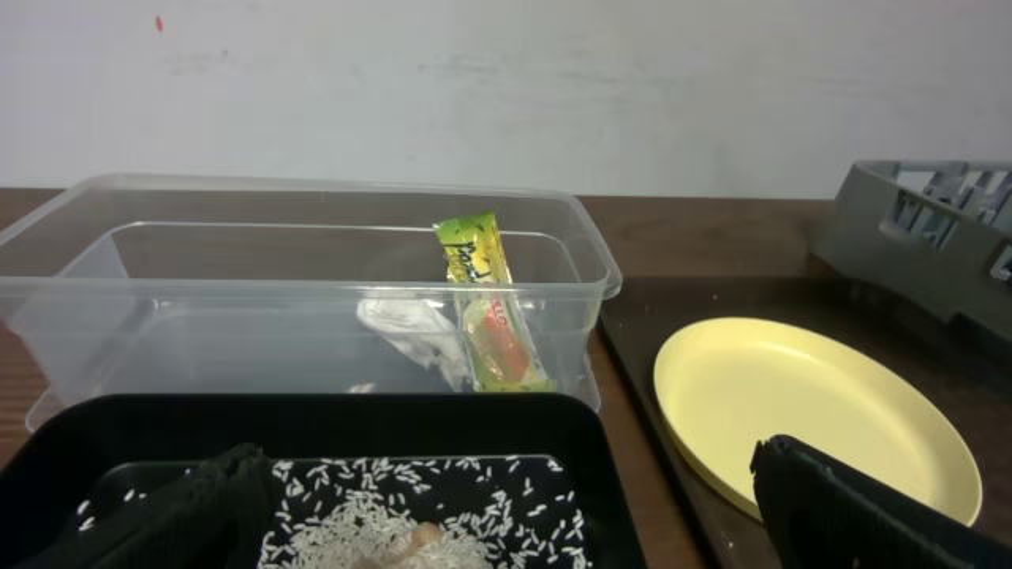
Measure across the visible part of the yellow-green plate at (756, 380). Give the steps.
Physical span ≈ 17.5 cm
Opposite edges: (662, 413), (948, 424)
Apparent span = √((948 - 662)² + (424 - 413)²) = 286 px
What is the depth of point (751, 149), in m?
0.644
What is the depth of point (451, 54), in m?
0.526
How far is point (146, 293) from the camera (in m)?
0.227
